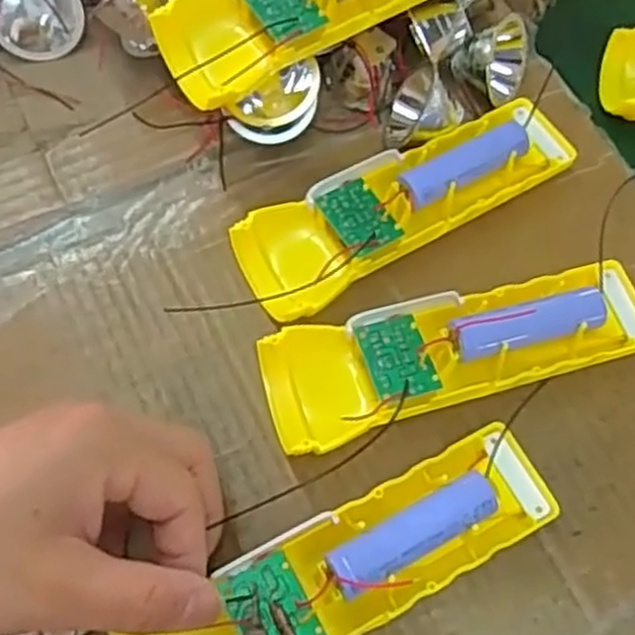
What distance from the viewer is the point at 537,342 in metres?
0.31

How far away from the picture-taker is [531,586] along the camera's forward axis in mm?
292

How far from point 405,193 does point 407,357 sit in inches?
2.88

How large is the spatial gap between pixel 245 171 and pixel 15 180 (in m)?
0.10

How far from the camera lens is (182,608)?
25.0 cm

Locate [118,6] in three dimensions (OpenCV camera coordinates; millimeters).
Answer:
(-85, -133, 333)

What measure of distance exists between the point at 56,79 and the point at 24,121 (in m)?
0.03

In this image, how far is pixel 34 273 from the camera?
1.119 feet

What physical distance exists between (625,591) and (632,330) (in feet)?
0.33

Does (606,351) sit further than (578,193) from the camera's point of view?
No

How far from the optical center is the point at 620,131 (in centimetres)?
38.5

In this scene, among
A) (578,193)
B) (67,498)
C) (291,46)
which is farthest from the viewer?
(578,193)

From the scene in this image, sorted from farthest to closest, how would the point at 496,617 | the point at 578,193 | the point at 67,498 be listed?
the point at 578,193 > the point at 496,617 > the point at 67,498

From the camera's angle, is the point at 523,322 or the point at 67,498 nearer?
the point at 67,498

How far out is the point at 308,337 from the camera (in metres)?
0.31

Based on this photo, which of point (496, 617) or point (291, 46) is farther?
point (291, 46)

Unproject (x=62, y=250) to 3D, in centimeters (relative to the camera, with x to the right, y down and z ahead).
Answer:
(-11.1, -2.9, 34.6)

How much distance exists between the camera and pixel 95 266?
1.133 ft

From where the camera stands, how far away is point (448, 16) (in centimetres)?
35.3

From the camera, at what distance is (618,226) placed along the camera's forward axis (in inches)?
13.49

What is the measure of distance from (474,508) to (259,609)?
3.22 inches

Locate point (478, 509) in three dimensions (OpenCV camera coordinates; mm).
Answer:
(57, 68, 278)

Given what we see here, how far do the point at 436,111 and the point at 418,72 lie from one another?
0.03 m
